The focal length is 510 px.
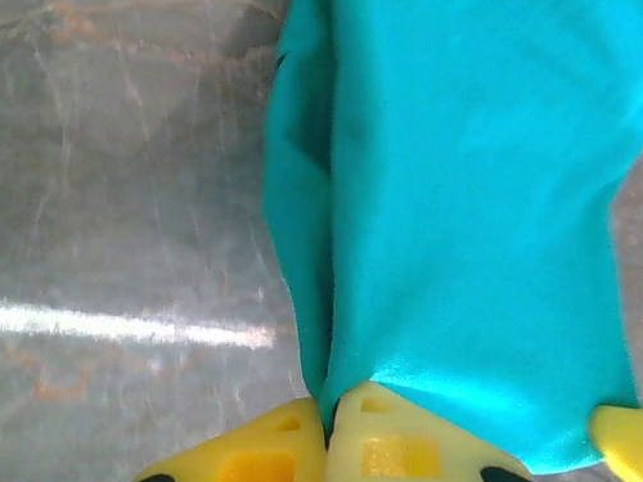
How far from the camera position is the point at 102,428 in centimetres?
15.8

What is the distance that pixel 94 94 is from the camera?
5.01 inches

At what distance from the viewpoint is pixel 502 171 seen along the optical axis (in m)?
0.20

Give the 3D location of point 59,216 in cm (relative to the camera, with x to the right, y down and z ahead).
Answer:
(-6.9, -0.6, 13.2)

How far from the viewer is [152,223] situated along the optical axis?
5.74 inches

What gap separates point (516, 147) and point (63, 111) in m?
0.16

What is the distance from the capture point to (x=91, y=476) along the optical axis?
161 millimetres

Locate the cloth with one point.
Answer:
(482, 160)

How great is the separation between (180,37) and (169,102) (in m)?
0.02

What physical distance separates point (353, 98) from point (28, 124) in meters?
0.09

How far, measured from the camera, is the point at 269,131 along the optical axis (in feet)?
0.49

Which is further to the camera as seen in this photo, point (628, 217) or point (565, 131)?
point (628, 217)

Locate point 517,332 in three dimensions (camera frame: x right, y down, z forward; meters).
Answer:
(0.081, 0.037, 0.209)

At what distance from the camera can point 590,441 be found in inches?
8.74

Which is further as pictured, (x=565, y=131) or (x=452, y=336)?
(x=565, y=131)

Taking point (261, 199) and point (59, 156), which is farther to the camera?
point (261, 199)

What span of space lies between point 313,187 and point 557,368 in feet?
0.48

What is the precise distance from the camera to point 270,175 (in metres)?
0.15
